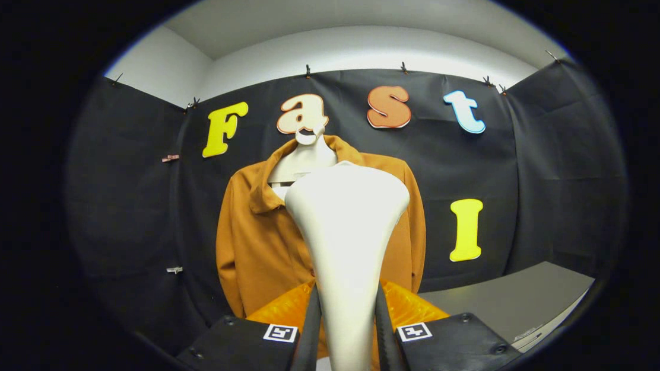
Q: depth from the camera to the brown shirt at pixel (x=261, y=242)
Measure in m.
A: 0.335 m.
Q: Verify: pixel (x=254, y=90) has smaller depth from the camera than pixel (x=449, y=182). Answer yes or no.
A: No.
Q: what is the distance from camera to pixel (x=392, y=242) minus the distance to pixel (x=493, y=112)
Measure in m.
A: -0.398 m.
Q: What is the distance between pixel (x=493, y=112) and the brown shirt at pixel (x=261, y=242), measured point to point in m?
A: 1.227 m.
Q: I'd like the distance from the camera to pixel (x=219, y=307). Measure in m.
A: 0.706 m.
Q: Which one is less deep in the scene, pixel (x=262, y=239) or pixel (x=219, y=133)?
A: Pixel (x=262, y=239).
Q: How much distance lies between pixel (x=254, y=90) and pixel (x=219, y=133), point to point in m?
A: 0.328 m.
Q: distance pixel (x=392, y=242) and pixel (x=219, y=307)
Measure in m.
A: 1.029 m.
